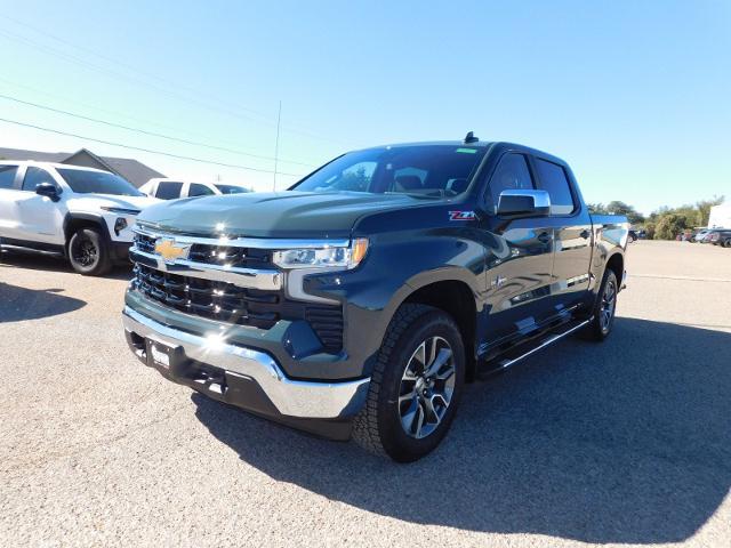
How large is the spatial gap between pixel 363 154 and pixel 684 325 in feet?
17.0

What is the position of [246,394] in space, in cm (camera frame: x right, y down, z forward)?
(-54, 54, 223)

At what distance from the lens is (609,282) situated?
554 cm

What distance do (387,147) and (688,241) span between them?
228 feet

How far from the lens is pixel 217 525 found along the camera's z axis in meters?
2.09

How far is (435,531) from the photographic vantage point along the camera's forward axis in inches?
83.5

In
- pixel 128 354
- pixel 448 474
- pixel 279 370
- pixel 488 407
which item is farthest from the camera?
pixel 128 354

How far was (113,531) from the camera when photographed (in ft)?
6.65

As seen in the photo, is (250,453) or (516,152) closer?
(250,453)

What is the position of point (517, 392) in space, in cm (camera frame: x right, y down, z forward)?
(116, 90, 376)

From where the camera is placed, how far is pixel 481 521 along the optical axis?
2201 millimetres

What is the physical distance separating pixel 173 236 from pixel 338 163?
2038 millimetres

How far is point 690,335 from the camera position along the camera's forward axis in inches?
238

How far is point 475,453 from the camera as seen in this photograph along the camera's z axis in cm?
279

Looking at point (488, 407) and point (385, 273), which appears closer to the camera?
point (385, 273)

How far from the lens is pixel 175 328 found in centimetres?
249

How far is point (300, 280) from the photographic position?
217 cm

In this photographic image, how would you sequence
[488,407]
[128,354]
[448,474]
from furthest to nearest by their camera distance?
[128,354] > [488,407] > [448,474]

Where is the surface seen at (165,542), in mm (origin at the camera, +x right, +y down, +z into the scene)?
(-802, 1076, 1976)

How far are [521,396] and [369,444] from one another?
5.47 feet

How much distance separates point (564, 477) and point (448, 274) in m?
1.22

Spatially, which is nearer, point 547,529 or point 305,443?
point 547,529

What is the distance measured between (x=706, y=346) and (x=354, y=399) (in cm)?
507
